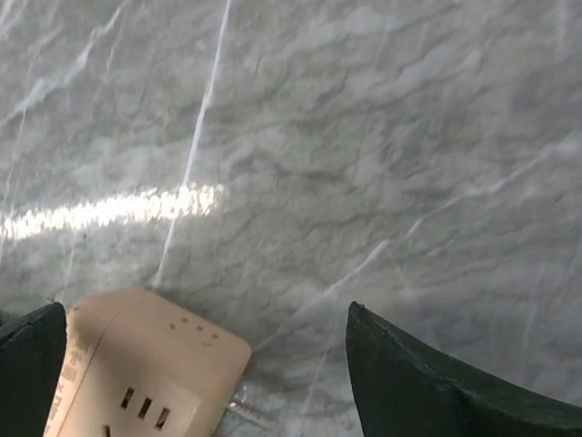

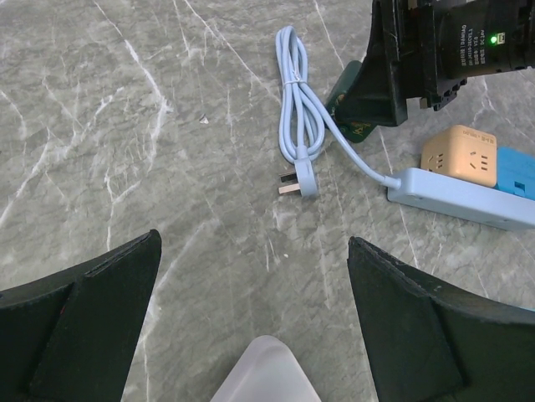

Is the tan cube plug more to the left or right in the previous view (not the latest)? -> Left.
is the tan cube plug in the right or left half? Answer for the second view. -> Right.
